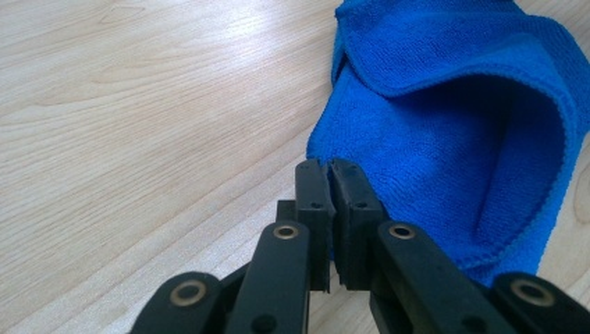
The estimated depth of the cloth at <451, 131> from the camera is 6.7 in.
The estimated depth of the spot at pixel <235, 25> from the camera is 8.3 in.
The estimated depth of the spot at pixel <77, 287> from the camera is 4.6 in.
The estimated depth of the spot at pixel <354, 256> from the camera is 3.1 in.
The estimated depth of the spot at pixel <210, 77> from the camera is 7.2 in.
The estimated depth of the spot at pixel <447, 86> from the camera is 7.4 in.
